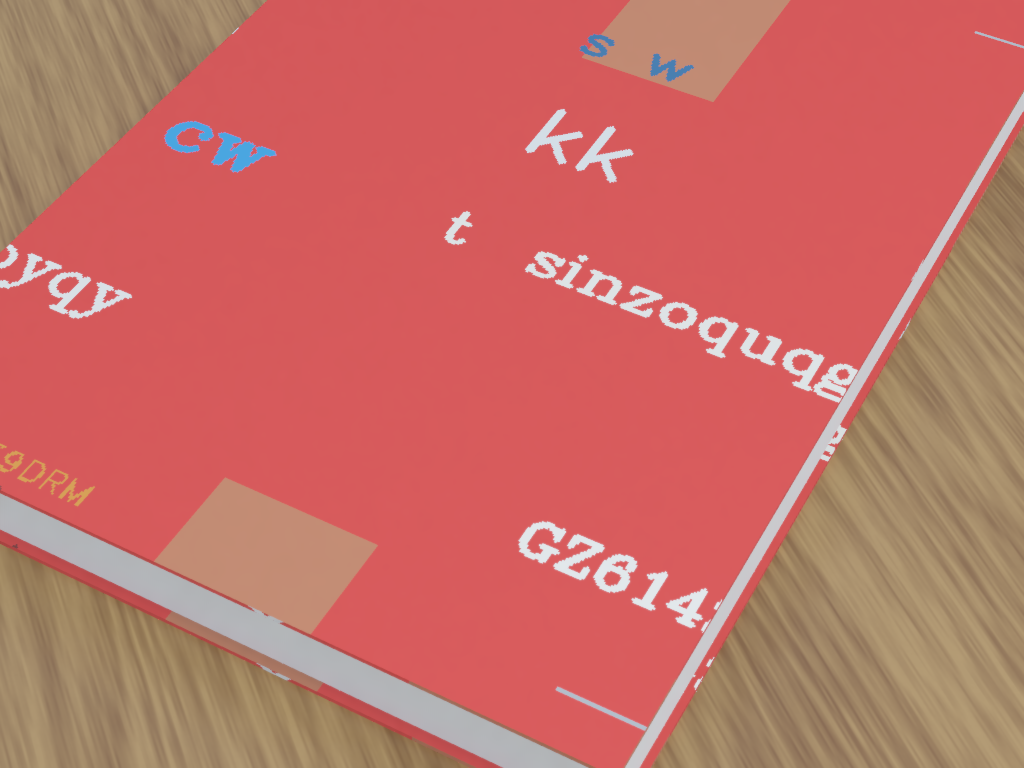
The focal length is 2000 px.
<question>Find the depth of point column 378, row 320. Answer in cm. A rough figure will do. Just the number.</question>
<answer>36</answer>
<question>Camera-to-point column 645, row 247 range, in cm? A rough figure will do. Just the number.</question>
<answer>37</answer>
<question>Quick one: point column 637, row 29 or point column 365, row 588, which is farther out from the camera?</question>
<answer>point column 637, row 29</answer>
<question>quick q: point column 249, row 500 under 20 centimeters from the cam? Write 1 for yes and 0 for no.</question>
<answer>0</answer>
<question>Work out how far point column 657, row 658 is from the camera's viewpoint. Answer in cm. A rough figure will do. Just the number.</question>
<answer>31</answer>
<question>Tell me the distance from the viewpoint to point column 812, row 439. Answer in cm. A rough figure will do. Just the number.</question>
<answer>34</answer>
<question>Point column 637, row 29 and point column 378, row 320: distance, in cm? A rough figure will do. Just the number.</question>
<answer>10</answer>
